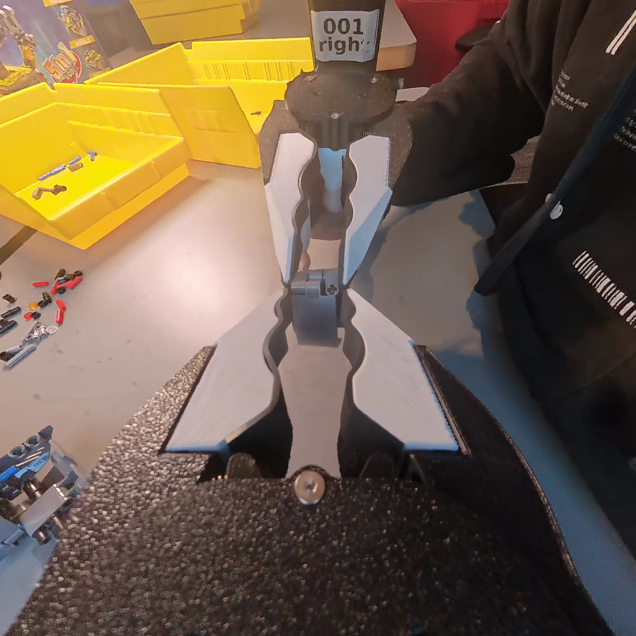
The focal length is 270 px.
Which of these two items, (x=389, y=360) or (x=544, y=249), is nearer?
(x=389, y=360)

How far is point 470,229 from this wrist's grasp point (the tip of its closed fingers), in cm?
21.9

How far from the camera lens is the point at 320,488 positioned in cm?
5.2

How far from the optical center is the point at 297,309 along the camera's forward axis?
0.14 metres

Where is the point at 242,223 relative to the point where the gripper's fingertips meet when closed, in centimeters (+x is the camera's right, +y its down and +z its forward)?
(-9.3, -10.2, 17.6)

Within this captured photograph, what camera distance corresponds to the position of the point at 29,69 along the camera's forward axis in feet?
1.39

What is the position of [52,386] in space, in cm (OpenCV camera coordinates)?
(-22.3, 5.8, 22.5)

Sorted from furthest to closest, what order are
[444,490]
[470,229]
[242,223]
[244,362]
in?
[242,223] > [470,229] > [244,362] > [444,490]

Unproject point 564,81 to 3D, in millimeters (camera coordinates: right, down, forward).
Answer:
(156, -149, 168)

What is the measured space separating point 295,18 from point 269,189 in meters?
0.95

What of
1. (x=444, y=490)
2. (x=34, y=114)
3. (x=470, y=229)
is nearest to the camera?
(x=444, y=490)

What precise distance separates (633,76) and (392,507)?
0.653ft

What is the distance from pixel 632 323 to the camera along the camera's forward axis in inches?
4.96

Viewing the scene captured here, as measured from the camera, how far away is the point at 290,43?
424 millimetres

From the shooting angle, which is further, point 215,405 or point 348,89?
point 348,89

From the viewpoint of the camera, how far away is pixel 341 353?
214 millimetres

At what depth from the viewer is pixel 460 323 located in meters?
0.22

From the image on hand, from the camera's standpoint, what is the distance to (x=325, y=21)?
157mm

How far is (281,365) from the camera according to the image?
21.4 cm

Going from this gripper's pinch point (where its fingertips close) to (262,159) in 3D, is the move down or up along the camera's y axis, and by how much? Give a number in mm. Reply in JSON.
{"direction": "up", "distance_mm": 82}

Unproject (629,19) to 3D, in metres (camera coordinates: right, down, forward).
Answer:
(0.156, -0.150, 0.134)

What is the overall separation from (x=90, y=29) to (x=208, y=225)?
0.48 metres

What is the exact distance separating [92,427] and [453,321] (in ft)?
0.96

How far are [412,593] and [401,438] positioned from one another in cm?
2.8

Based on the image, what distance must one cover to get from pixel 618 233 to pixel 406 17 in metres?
1.01

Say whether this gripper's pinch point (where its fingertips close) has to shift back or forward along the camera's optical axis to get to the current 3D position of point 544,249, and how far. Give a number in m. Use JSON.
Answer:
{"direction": "forward", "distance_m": 0.025}

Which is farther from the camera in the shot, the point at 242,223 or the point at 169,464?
the point at 242,223
